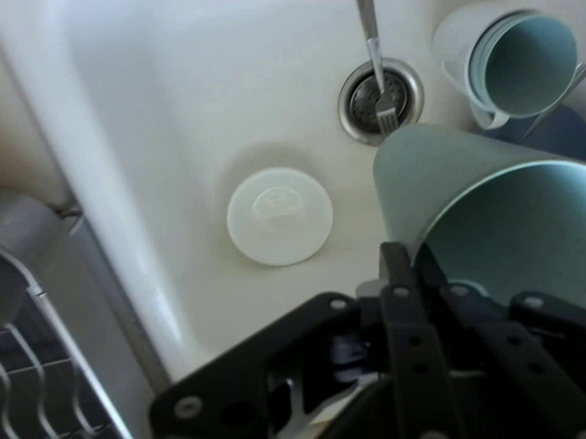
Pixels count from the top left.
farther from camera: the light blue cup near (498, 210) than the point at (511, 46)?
no

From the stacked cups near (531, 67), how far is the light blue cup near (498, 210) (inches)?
10.6 inches

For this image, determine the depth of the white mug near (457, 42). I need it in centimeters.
43.8 centimeters

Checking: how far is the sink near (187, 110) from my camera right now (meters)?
0.539 meters

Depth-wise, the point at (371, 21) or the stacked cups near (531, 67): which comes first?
the stacked cups near (531, 67)

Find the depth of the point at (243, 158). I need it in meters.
0.583 meters

